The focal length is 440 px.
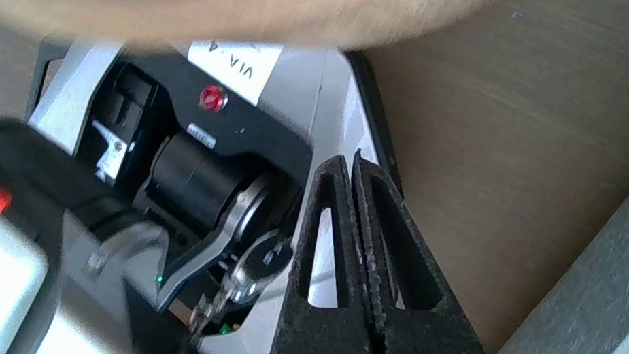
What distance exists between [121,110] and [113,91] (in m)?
0.029

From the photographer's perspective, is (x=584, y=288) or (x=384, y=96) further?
(x=384, y=96)

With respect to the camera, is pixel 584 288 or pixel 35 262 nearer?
pixel 35 262

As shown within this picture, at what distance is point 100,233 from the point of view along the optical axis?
320 millimetres

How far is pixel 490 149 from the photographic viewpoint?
652 mm

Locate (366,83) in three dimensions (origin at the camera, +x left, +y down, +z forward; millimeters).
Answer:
(-58, -105, 497)

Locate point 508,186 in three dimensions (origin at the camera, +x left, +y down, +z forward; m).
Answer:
(-0.287, 0.015, 0.653)

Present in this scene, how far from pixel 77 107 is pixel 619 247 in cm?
71.8

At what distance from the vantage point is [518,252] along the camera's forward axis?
666mm

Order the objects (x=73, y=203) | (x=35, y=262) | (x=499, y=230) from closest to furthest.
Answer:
(x=35, y=262), (x=73, y=203), (x=499, y=230)

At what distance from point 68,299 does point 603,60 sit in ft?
2.144

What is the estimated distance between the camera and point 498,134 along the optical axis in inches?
25.28

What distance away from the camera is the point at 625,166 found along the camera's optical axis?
0.591 metres

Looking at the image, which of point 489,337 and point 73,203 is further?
point 489,337

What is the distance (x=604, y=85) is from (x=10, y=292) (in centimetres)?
67.5

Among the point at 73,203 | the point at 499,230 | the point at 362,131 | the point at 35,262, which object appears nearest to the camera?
the point at 35,262

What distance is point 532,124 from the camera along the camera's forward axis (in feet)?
2.042

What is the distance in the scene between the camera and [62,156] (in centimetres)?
38.2

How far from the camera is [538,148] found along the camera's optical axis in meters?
0.627

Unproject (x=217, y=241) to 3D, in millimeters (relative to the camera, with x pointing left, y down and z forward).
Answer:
(141, 94, 632)

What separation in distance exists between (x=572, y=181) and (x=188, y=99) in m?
0.539

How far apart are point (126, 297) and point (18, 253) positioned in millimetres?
64

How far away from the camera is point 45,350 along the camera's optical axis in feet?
0.726
